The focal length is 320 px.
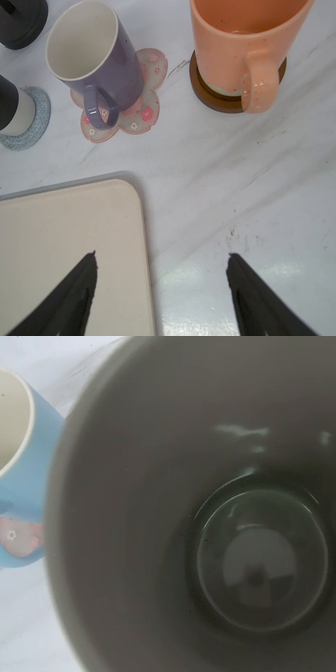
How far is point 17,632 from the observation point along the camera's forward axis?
30.8 centimetres

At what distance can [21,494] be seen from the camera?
24.0 centimetres

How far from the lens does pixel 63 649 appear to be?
289mm

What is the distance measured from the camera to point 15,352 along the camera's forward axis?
1.364 ft

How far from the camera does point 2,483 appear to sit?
0.737 ft

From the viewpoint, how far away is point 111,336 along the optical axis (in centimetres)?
38.2

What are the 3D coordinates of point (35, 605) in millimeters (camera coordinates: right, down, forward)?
(-107, 81, 311)

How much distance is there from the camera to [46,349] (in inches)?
15.91

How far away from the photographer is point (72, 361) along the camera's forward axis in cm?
38.7

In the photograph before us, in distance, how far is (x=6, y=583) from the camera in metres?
0.327
